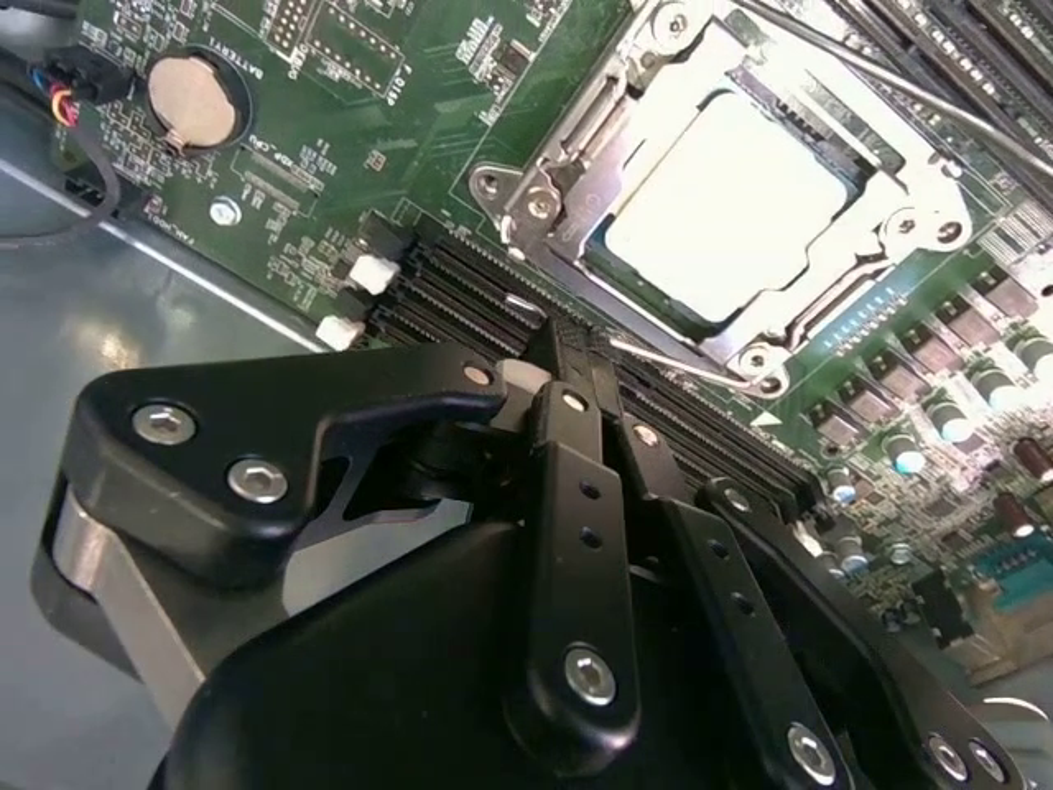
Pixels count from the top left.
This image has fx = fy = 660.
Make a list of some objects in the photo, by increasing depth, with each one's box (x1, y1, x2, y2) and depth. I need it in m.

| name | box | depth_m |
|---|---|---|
| black memory slot | [928, 3, 1053, 137] | 0.128 |
| black memory slot | [834, 0, 1053, 206] | 0.131 |
| black cable connector | [38, 44, 133, 105] | 0.141 |
| cylindrical capacitor | [1014, 337, 1053, 382] | 0.162 |
| cylindrical capacitor | [971, 369, 1022, 411] | 0.166 |
| cylindrical capacitor | [926, 402, 974, 444] | 0.173 |
| green motherboard | [81, 0, 1053, 612] | 0.175 |
| cylindrical capacitor | [1012, 438, 1053, 482] | 0.179 |
| cylindrical capacitor | [884, 434, 926, 474] | 0.181 |
| cylindrical capacitor | [826, 466, 857, 505] | 0.190 |
| cylindrical capacitor | [994, 492, 1035, 538] | 0.191 |
| cylindrical capacitor | [834, 535, 869, 574] | 0.207 |
| cylindrical capacitor | [888, 541, 913, 566] | 0.211 |
| cylindrical capacitor | [898, 599, 923, 625] | 0.226 |
| cylindrical capacitor | [880, 609, 903, 634] | 0.229 |

